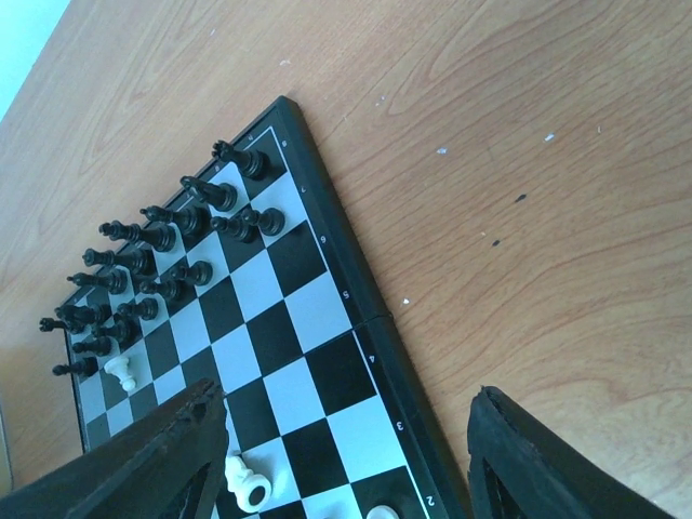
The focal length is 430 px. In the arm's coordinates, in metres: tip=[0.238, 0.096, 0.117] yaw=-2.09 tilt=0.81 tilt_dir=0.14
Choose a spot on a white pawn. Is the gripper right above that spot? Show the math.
White pawn: pixel (116, 367)
Spot straight below the gripper: (487, 356)
Error right in the picture ≈ -0.241 m
Error up in the picture ≈ -0.018 m
Picture right, in the arm's axes = (cos(yaw), sin(yaw)) = (cos(-2.09), sin(-2.09)) = (-0.496, -0.868)
Picture up, in the arm's axes = (-sin(yaw), cos(yaw)) = (0.868, -0.496)
Move = error right × picture right + error up × picture up = -0.241 × (-0.496, -0.868) + (-0.018) × (0.868, -0.496) = (0.104, 0.218) m
Goal = tip + move = (0.238, 0.096) + (0.104, 0.218) = (0.342, 0.314) m
Length of the move = √(0.104² + 0.218²) = 0.242 m
Lined up (within 0.02 m)? 0.242 ≥ 0.02, so no
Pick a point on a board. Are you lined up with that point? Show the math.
Board: pixel (330, 416)
Spot straight below the gripper: (487, 356)
Error right in the picture ≈ -0.071 m
Error up in the picture ≈ -0.031 m
Picture right, in the arm's axes = (cos(yaw), sin(yaw)) = (cos(-2.09), sin(-2.09)) = (-0.496, -0.868)
Picture up, in the arm's axes = (-sin(yaw), cos(yaw)) = (0.868, -0.496)
Move = error right × picture right + error up × picture up = -0.071 × (-0.496, -0.868) + (-0.031) × (0.868, -0.496) = (0.008, 0.077) m
Goal = tip + move = (0.238, 0.096) + (0.008, 0.077) = (0.246, 0.173) m
Length of the move = √(0.008² + 0.077²) = 0.077 m
Lined up (within 0.02 m)? 0.077 ≥ 0.02, so no
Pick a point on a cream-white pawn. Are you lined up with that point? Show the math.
Cream-white pawn: pixel (251, 487)
Spot straight below the gripper: (487, 356)
Error right in the picture ≈ -0.109 m
Error up in the picture ≈ -0.067 m
Picture right, in the arm's axes = (cos(yaw), sin(yaw)) = (cos(-2.09), sin(-2.09)) = (-0.496, -0.868)
Picture up, in the arm's axes = (-sin(yaw), cos(yaw)) = (0.868, -0.496)
Move = error right × picture right + error up × picture up = -0.109 × (-0.496, -0.868) + (-0.067) × (0.868, -0.496) = (-0.004, 0.128) m
Goal = tip + move = (0.238, 0.096) + (-0.004, 0.128) = (0.234, 0.224) m
Length of the move = √((-0.004)² + 0.128²) = 0.128 m
Lined up (within 0.02 m)? 0.128 ≥ 0.02, so no
